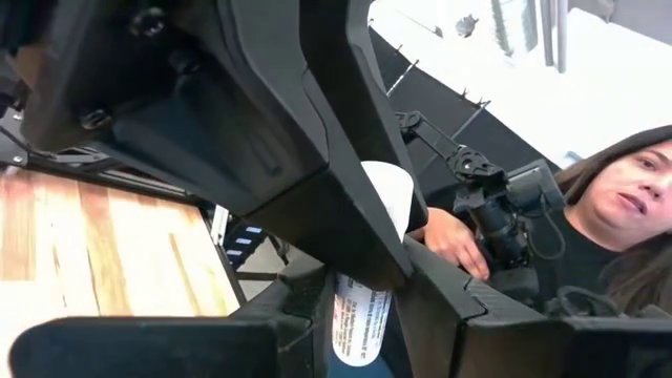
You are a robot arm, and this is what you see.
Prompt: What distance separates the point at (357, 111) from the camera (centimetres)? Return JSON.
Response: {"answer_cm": 10.4}

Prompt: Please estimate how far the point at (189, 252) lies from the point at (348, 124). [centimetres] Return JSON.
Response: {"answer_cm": 59.8}

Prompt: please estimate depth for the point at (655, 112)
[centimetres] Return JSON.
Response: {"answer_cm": 242.5}

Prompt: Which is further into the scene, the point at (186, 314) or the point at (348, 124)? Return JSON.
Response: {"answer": "point at (186, 314)"}

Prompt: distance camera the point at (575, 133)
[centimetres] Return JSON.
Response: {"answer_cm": 262.2}

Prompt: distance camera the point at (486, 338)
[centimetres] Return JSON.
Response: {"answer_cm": 5.2}

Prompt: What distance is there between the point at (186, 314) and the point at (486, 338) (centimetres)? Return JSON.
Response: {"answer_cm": 54.5}

